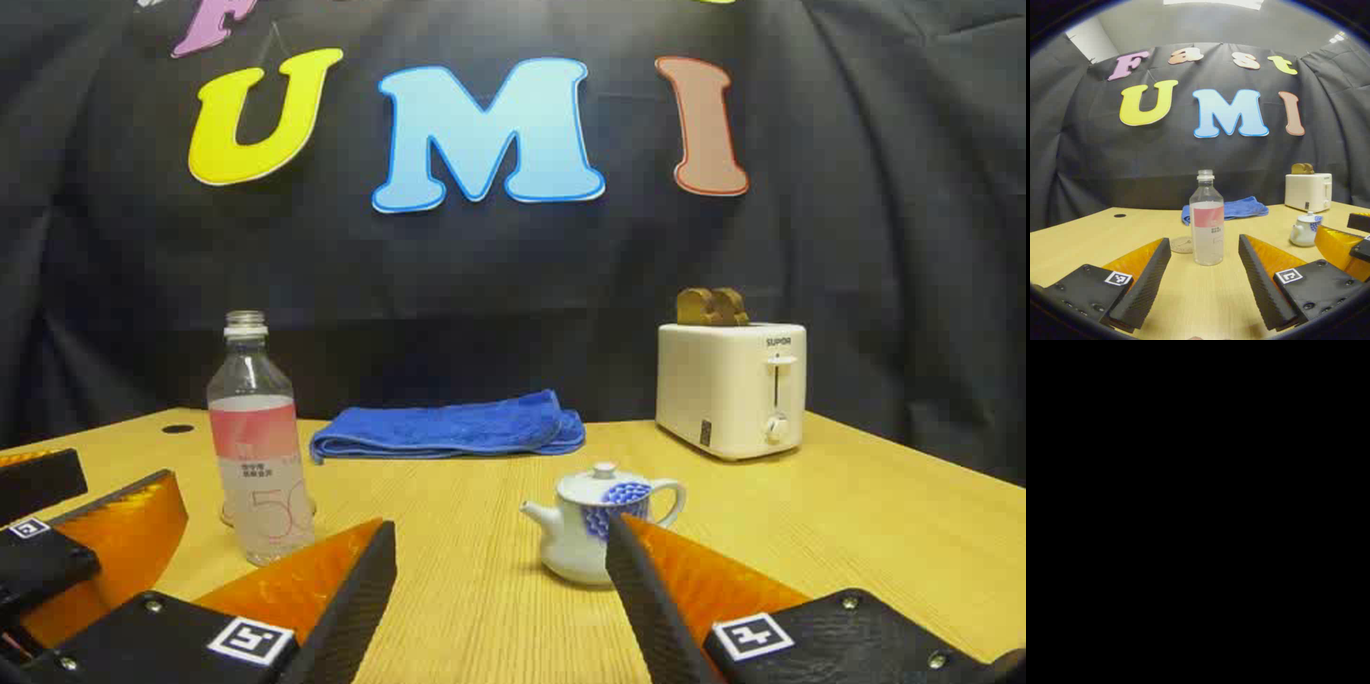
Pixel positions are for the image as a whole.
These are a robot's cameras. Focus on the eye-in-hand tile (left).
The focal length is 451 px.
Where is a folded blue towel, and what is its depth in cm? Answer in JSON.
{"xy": [444, 429], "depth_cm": 57.5}
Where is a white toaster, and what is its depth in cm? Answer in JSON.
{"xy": [733, 385], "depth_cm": 44.0}
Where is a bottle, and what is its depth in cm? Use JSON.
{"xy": [258, 438], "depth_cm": 24.3}
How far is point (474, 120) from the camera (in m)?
0.651
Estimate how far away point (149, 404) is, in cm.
65.3
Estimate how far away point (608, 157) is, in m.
0.654
